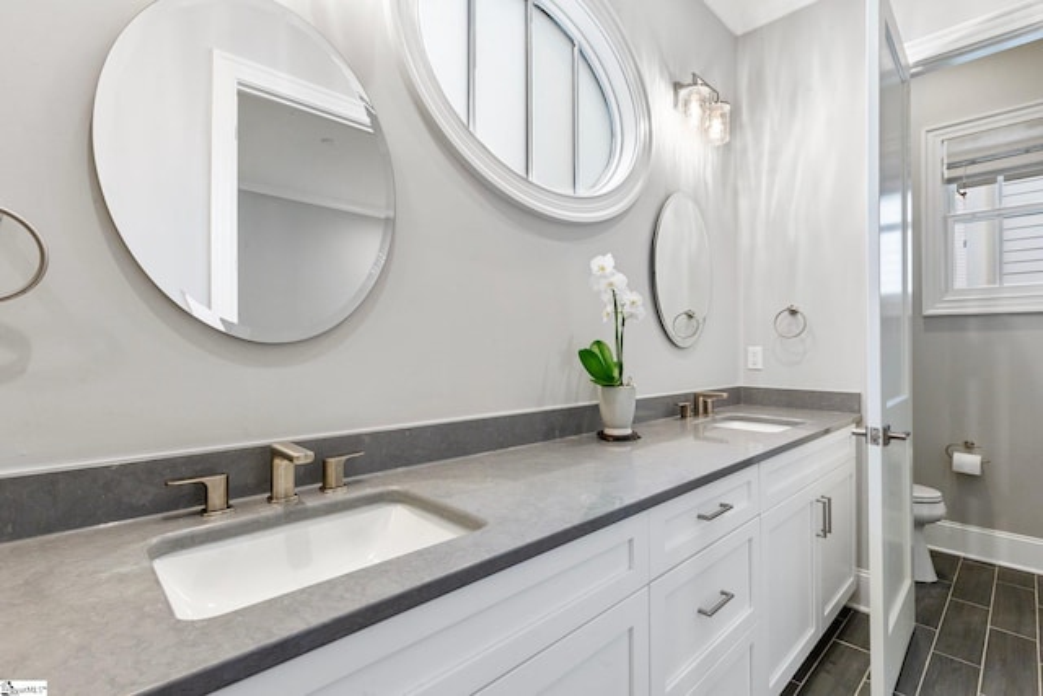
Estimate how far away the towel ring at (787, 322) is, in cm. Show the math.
Edges: (772, 322), (807, 322)
True size ~ 17.5 cm
Size in the image = 807 - 772 = 35 px
Focal length ~ 490 px
Depth = focal length * true size / size in the image = 490 * 17.5 / 35 = 245.0 cm
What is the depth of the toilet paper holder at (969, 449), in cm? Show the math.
Edges: (944, 452), (985, 453)
True size ~ 22.6 cm
Size in the image = sqrt((985 - 944)**2 + (453 - 452)**2) = 41 px
Depth = focal length * true size / size in the image = 490 * 22.6 / 41 = 270.1 cm
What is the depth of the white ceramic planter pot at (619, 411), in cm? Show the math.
Edges: (617, 385), (617, 437)
True size ~ 16.6 cm
Size in the image = 437 - 385 = 52 px
Depth = focal length * true size / size in the image = 490 * 16.6 / 52 = 156.4 cm
